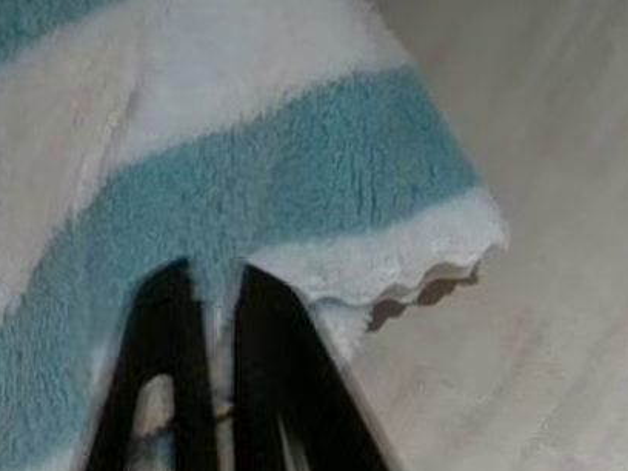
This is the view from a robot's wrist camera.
how far point (x=442, y=3) from point (x=528, y=233)
A. 583 mm B. 72 mm C. 291 mm D. 145 mm
-> B
how far point (x=316, y=126) from point (x=368, y=148)
A rough figure will do.
-> 13 mm
how far point (x=11, y=305) from point (x=510, y=128)
A. 165 mm B. 82 mm
-> A
i need the depth for point (x=368, y=148)
A. 306 mm B. 189 mm
-> B
